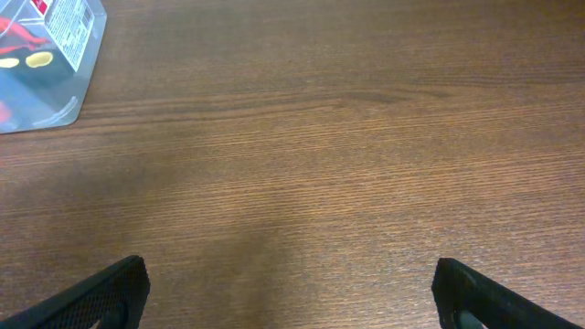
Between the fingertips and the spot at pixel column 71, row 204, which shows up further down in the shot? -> the fingertips
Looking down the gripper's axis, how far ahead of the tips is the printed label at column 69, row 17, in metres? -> about 0.204 m
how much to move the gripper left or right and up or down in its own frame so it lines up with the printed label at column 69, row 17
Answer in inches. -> left 7.4 in, then up 3.2 in
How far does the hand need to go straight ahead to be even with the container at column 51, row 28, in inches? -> about 6.7 in
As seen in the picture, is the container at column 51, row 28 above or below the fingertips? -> above
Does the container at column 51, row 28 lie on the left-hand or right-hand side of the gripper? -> left
